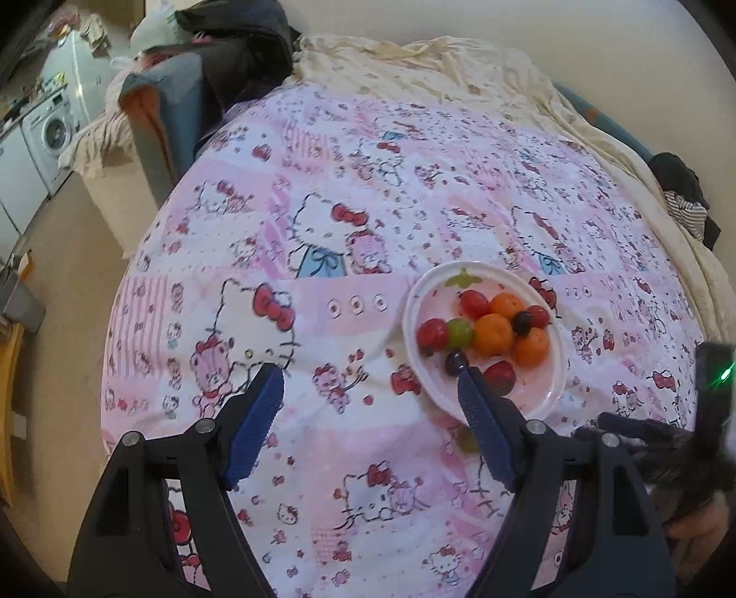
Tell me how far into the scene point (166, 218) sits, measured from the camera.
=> 24.5 cm
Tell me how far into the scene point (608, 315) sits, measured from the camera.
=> 31.0 cm
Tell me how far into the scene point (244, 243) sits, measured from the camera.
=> 26.7 cm
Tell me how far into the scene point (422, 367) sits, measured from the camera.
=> 24.3 cm
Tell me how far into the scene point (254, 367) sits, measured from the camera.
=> 22.8 cm
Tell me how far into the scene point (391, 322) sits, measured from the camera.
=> 26.9 cm
